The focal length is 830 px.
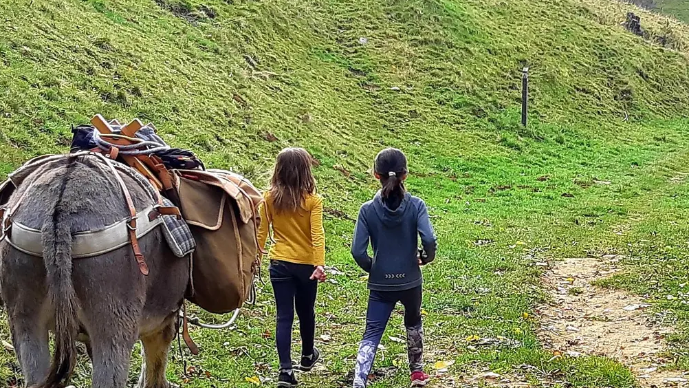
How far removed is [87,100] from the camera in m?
14.6

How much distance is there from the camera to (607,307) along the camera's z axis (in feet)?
38.8

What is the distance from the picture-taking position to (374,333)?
813cm

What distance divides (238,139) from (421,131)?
9.03 meters

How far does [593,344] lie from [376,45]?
21.2 meters

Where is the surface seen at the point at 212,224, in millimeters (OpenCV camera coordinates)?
(-1012, 233, 6250)

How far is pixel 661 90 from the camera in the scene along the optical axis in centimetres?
3655

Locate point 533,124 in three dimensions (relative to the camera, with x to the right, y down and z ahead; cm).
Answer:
(642, -236, 2852)

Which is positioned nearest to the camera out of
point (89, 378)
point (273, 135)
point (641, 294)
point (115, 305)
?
point (115, 305)

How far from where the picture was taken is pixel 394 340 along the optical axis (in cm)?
1011

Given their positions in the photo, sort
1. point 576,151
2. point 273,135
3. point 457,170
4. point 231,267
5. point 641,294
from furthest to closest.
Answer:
1. point 576,151
2. point 457,170
3. point 273,135
4. point 641,294
5. point 231,267

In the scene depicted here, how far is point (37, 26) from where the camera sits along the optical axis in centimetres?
1628

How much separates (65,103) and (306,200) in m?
7.32

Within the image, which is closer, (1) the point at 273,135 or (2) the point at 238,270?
(2) the point at 238,270

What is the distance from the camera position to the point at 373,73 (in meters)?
28.2

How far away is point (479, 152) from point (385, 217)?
56.7 feet

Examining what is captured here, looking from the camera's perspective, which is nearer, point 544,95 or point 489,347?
point 489,347

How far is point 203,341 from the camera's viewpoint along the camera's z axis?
934cm

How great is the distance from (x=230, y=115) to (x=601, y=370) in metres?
11.6

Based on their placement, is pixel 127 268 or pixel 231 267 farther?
pixel 231 267

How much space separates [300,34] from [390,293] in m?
20.9

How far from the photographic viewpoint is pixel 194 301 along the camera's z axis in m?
6.46

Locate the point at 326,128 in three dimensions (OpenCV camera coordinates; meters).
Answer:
(-0.48, -1.73, 22.02)
